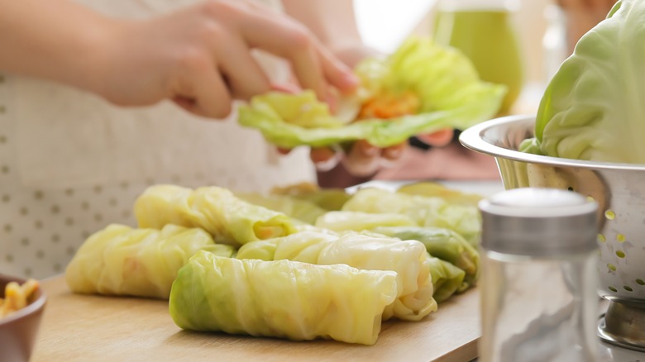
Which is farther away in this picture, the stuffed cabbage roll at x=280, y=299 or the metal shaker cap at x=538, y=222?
The stuffed cabbage roll.
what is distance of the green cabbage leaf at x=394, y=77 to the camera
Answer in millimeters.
About 893 mm.
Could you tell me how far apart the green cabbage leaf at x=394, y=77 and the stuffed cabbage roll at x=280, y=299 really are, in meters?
About 0.356 m.
